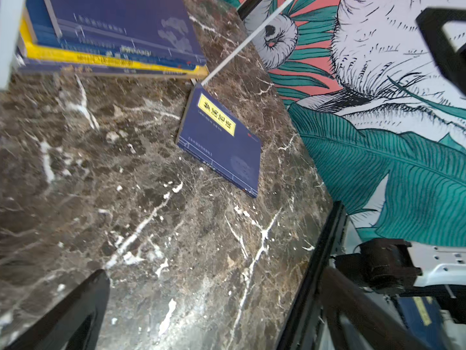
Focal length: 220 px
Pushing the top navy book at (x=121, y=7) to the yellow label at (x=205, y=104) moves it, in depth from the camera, farther
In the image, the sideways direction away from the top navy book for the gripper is right.
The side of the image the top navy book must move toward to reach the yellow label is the right.
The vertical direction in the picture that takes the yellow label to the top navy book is up.
